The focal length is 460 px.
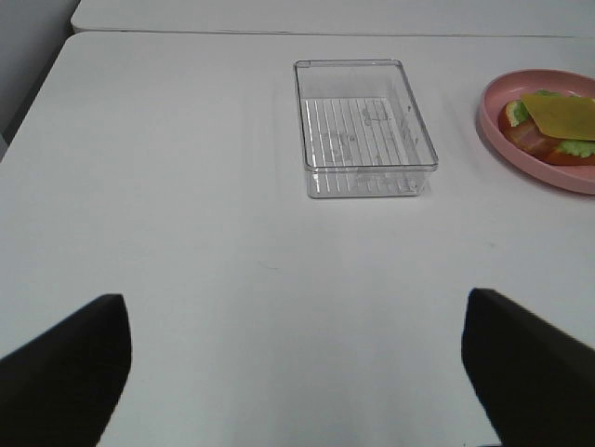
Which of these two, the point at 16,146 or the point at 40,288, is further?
the point at 16,146

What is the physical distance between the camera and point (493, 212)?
479 mm

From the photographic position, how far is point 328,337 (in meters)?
0.38

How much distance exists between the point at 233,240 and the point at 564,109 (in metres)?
0.41

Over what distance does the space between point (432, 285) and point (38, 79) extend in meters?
0.58

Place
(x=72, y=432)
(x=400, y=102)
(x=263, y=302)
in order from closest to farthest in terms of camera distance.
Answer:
1. (x=72, y=432)
2. (x=263, y=302)
3. (x=400, y=102)

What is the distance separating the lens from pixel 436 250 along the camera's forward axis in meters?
0.44

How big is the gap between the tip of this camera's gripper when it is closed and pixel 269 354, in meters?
0.26

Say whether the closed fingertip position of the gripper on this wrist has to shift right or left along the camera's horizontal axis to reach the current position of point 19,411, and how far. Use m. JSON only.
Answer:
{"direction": "left", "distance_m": 0.044}

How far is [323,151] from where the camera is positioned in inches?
20.94

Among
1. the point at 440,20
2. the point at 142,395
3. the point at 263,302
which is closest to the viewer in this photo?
the point at 142,395

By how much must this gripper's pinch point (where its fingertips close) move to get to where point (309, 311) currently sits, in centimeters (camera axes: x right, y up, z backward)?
(1.2, -6.1, -27.4)

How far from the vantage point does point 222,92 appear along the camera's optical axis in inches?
23.50

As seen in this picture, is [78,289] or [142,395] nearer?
[142,395]

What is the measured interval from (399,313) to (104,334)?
1.076 ft

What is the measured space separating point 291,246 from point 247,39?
380mm

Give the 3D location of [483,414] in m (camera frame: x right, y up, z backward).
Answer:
(0.140, -0.157, -0.344)

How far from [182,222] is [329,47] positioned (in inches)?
14.73

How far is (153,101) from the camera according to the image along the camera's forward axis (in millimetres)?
579

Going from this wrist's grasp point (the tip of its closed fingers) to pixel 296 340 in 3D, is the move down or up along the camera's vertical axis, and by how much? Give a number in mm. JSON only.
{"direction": "down", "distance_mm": 81}

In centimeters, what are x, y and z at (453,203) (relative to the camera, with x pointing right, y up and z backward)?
(16.6, 0.0, -48.6)

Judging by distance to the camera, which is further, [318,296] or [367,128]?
[367,128]

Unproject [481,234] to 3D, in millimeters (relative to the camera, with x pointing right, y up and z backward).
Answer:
(185, -31, -460)

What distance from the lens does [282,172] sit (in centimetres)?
50.5

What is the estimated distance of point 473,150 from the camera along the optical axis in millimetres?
543

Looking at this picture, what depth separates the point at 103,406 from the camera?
4.13 inches

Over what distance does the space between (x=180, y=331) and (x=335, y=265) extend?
0.15m
